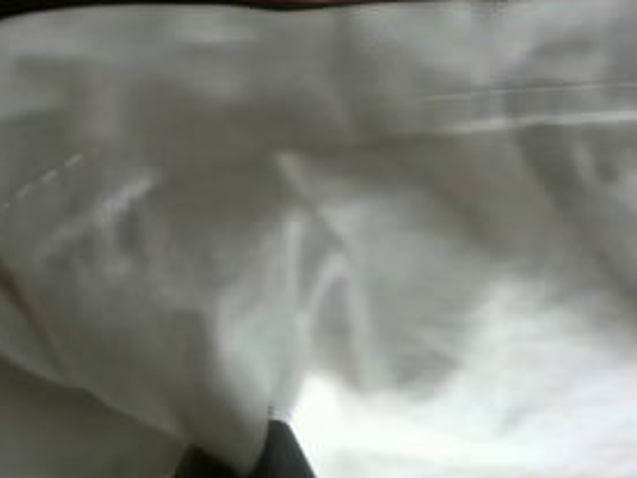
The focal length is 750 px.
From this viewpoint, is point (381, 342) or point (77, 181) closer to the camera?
point (77, 181)

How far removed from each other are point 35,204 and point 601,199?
0.319 ft

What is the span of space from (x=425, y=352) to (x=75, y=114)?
0.068 m

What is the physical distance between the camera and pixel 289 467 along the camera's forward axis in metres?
0.080

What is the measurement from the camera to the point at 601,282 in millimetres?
139

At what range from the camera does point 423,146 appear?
0.125 m

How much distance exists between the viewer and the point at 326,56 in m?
0.114

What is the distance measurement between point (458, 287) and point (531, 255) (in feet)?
0.050

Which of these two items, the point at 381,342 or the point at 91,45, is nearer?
the point at 91,45

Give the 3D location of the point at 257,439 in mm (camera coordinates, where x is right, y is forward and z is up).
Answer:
(-7, 87, -23)

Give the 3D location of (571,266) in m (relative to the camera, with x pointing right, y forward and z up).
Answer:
(0.044, 0.136, -0.005)

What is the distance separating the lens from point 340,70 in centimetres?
11.6

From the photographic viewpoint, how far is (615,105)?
137mm

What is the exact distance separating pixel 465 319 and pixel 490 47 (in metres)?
0.046

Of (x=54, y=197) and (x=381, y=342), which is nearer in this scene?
(x=54, y=197)

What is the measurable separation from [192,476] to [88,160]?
0.155ft

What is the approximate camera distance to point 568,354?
0.138 m

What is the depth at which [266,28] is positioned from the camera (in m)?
0.109

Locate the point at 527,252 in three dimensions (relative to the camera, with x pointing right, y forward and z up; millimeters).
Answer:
(35, 132, -2)

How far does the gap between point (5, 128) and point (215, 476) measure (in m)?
0.054

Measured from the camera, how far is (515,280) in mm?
131
